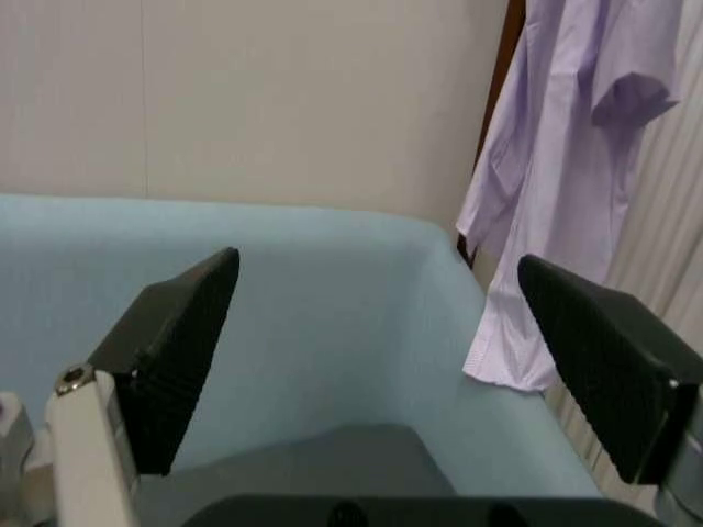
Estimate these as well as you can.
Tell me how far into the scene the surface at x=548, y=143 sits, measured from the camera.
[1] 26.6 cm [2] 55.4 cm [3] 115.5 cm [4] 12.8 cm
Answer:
2
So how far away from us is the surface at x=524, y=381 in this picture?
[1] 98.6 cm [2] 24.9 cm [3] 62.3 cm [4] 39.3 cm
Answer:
3
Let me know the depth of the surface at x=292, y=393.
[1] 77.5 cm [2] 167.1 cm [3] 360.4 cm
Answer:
1
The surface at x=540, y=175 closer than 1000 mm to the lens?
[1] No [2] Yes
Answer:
2
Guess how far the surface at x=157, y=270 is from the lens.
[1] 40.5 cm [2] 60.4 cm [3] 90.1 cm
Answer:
2
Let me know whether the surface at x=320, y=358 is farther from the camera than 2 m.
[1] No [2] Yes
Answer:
1
